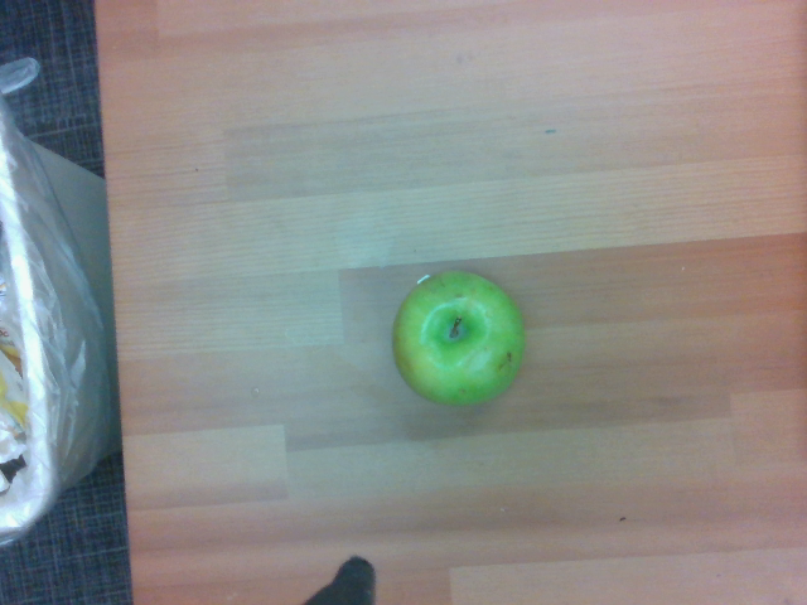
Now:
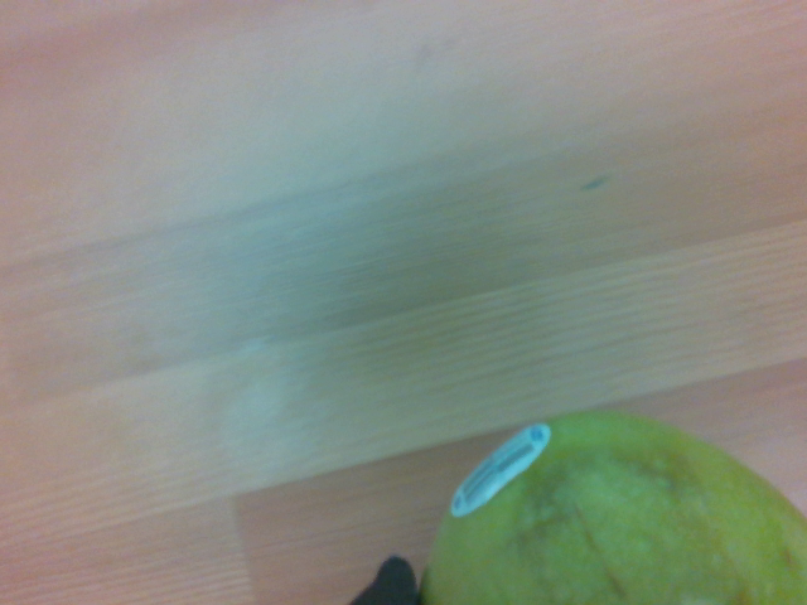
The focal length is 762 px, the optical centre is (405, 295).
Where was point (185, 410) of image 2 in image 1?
[320, 219]
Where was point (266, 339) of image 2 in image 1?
[368, 188]
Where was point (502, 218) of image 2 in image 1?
[499, 142]
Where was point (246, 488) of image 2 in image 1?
[343, 268]
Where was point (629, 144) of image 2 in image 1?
[569, 113]
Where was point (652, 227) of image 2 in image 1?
[576, 158]
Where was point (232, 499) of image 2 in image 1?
[335, 272]
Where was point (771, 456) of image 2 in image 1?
[627, 292]
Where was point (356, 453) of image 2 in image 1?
[404, 257]
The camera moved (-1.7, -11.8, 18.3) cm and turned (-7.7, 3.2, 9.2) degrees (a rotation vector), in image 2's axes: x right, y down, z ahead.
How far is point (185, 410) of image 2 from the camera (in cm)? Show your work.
Same point in image 1: (320, 219)
Lens distortion: small
With the camera's turn undone = (320, 219) rotated by (7.7, -3.2, -9.2) degrees = (255, 132)
Disparity in y = 132 − 410 = -278 px
Pixels from centre = 132 − 295 = -163 px
Depth = (focal length × move down − pixels from centre × move ahead) ÷ disparity = (762 × (-11.8) − (-163) × 18.3) ÷ (-278) = (-8991.6 − (-2982.9)) ÷ (-278) = -6008.7 ÷ (-278) = 21.6 cm
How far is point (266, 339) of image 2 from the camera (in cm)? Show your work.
Same point in image 1: (368, 188)
Lens distortion: small
With the camera's turn undone = (368, 188) rotated by (7.7, -3.2, -9.2) degrees = (298, 92)
Disparity in y = 92 − 339 = -247 px
Pixels from centre = 92 − 295 = -203 px
Depth = (focal length × move down − pixels from centre × move ahead) ÷ disparity = (762 × (-11.8) − (-203) × 18.3) ÷ (-247) = (-8991.6 − (-3714.9)) ÷ (-247) = -5276.7 ÷ (-247) = 21.4 cm
